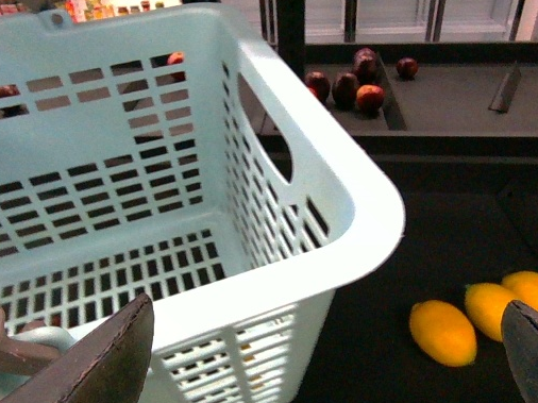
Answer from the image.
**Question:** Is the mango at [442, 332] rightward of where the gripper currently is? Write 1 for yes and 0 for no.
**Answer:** 1

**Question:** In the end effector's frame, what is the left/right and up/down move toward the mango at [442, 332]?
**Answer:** 15.8 centimeters right, then 27.5 centimeters down

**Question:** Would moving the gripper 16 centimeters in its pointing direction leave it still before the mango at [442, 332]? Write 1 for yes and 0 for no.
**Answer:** 1

